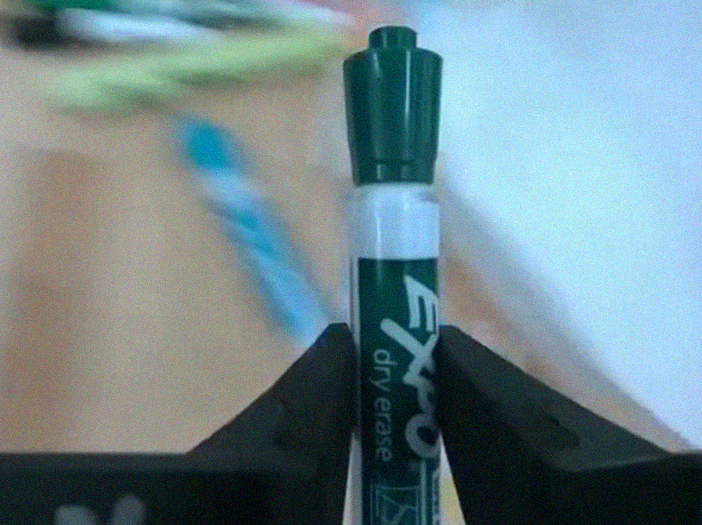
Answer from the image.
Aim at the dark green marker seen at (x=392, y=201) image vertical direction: up
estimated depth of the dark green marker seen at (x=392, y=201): 4 inches
